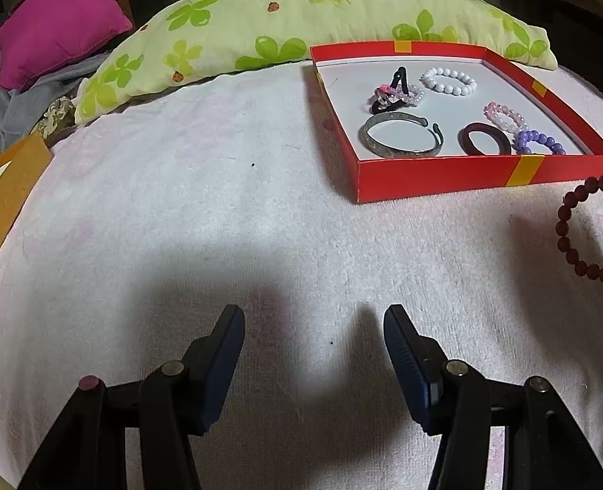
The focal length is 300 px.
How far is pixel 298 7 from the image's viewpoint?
0.32 meters

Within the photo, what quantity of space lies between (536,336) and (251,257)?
0.17 metres

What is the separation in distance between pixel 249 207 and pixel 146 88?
0.34 metres

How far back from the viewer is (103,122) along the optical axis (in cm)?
36.6

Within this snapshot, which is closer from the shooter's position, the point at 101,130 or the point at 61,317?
the point at 61,317

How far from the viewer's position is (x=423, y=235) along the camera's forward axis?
163 millimetres

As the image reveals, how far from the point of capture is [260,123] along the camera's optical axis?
263 mm

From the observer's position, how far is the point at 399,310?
11.2cm

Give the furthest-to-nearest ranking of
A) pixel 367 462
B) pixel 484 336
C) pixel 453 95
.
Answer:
pixel 453 95, pixel 484 336, pixel 367 462

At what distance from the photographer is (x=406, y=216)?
0.17 meters

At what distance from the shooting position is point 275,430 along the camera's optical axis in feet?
0.37

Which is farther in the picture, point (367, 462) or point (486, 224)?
point (486, 224)

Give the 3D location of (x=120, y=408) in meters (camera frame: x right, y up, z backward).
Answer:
(-0.053, -0.048, -0.066)

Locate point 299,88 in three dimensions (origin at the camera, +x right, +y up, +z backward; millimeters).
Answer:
(-4, 178, -305)

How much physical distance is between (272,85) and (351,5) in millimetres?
183

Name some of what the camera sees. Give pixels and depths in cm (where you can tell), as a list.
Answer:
- tray (434, 183): 17.0 cm
- bracelet (600, 229)
- green flowered pillow (312, 23): 33.0 cm
- magenta cushion (55, 18)

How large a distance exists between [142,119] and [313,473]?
0.41 metres

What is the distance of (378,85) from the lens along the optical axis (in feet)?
0.91
